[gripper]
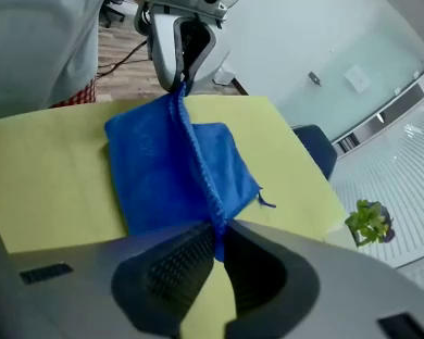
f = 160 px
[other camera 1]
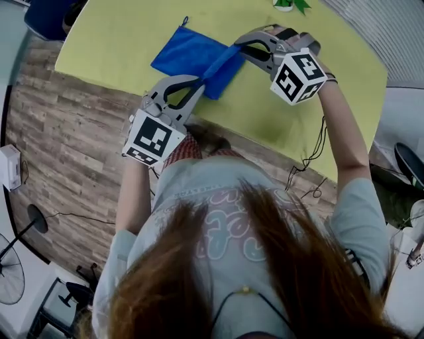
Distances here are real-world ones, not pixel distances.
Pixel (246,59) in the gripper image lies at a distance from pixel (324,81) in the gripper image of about 1.25 m.
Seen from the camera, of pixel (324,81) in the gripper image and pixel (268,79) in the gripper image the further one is pixel (268,79) in the gripper image.
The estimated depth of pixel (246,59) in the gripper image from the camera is 2.19 m.
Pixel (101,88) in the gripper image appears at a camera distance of 1.12 m.
